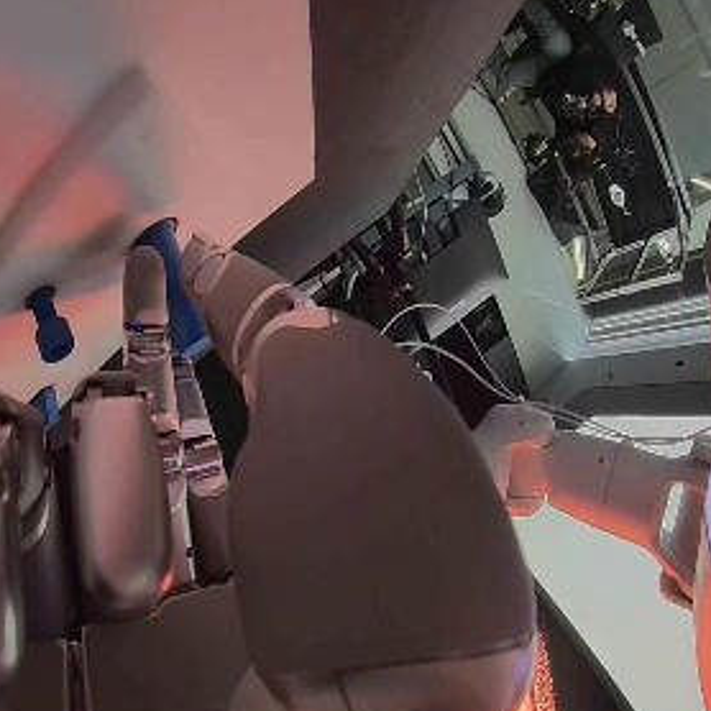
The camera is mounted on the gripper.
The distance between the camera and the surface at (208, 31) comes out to 6.7cm.
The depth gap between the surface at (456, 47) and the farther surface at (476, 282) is 135.3cm.
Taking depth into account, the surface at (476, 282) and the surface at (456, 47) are 144.0cm apart.
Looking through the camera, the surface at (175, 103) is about 7.7cm away.
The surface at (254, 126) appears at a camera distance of 12.0cm.
